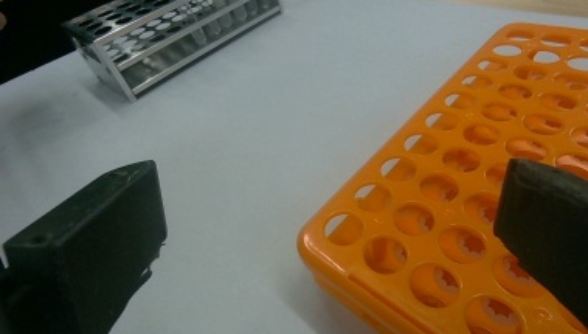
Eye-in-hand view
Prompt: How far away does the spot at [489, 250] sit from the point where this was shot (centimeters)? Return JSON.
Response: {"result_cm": 13.1}

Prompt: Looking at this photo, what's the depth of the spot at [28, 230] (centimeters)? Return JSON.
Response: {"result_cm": 6.0}

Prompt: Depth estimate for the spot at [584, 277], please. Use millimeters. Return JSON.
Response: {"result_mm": 63}

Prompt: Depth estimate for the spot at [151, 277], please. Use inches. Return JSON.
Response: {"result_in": 8.5}

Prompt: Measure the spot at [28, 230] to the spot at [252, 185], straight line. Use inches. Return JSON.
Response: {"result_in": 7.7}

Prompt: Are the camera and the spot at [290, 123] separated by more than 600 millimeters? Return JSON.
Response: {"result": false}

